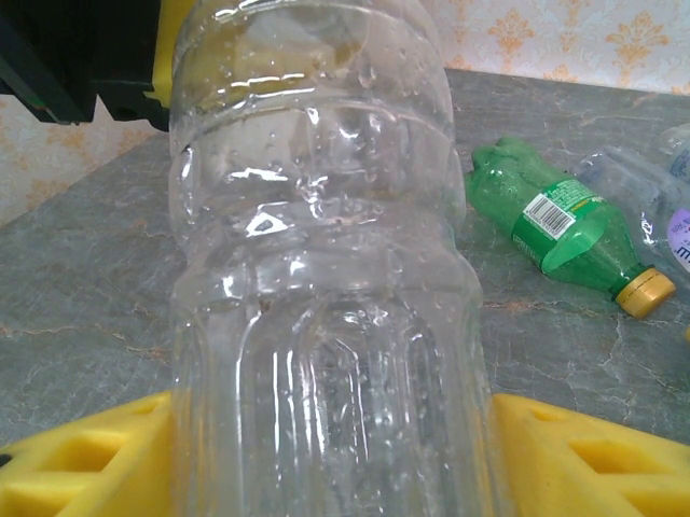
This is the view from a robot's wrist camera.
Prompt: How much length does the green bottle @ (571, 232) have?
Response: Roughly 15 cm.

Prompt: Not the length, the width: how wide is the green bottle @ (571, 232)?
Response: About 6 cm, judging by the image.

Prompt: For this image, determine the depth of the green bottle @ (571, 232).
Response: Approximately 27 cm.

